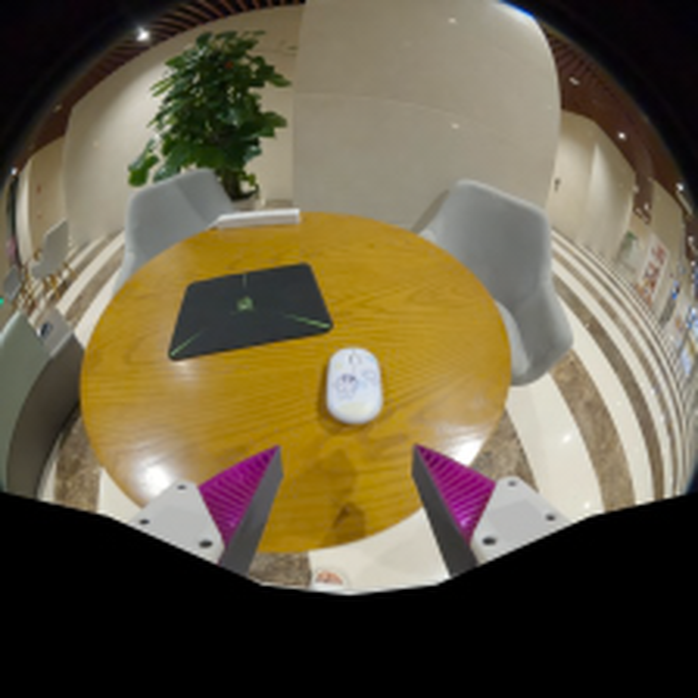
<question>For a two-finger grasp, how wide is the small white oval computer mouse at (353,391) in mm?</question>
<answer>57</answer>
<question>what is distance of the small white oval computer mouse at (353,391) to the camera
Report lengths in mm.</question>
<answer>282</answer>
